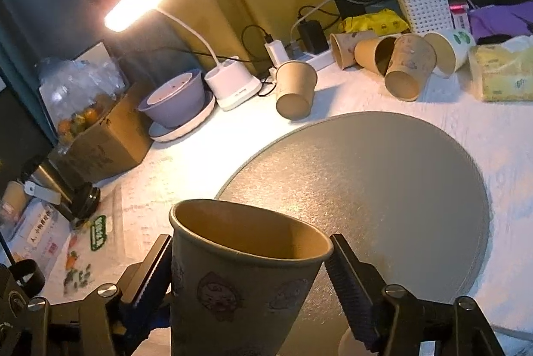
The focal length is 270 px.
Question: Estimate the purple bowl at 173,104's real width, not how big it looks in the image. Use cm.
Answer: In reality, the purple bowl at 173,104 is 13.4 centimetres wide.

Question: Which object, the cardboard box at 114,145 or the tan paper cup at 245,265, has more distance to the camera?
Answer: Checking the cardboard box at 114,145 against the tan paper cup at 245,265, the farther from the camera turns out to be the cardboard box.

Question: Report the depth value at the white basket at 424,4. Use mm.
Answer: The range from the camera to the white basket at 424,4 is 349 millimetres.

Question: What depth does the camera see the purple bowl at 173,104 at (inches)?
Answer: The depth of the purple bowl at 173,104 is 20.6 inches.

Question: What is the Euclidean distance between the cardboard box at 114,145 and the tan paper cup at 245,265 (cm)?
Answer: The cardboard box at 114,145 and the tan paper cup at 245,265 are 52.5 centimetres apart.

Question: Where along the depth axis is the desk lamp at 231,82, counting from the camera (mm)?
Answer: The camera sees the desk lamp at 231,82 at a depth of 565 millimetres.

